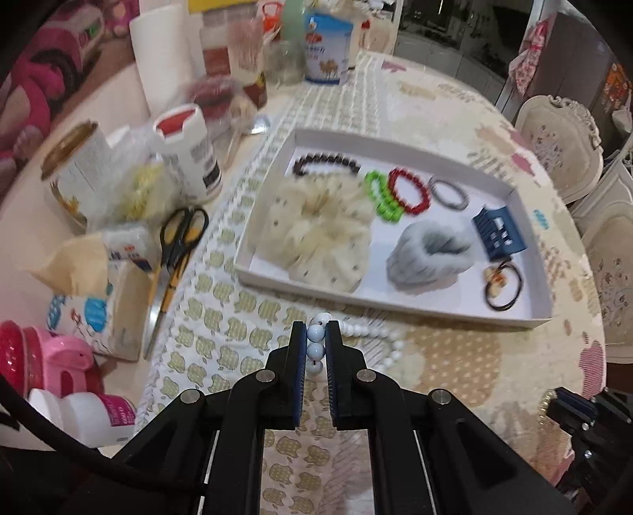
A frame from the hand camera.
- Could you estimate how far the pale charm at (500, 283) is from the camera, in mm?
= 217
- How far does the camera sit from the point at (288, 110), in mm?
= 361
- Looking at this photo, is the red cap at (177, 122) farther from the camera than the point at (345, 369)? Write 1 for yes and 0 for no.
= 1
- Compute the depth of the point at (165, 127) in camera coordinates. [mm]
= 171
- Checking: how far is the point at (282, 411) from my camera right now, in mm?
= 70
